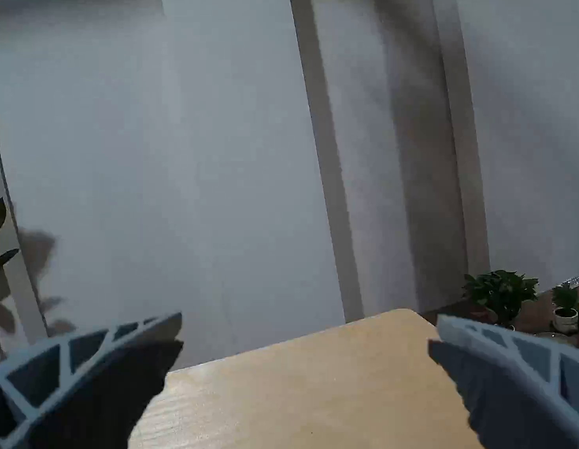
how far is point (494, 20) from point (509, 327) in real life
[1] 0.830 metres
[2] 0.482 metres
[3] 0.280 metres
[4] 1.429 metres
4
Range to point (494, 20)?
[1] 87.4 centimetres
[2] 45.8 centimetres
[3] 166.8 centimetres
3
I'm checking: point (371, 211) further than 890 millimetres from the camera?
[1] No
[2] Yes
2
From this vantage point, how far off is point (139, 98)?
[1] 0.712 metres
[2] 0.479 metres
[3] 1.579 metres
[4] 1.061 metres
3
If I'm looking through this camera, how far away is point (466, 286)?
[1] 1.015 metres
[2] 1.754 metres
2
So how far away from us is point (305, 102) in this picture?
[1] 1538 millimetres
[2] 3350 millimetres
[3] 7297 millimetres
1
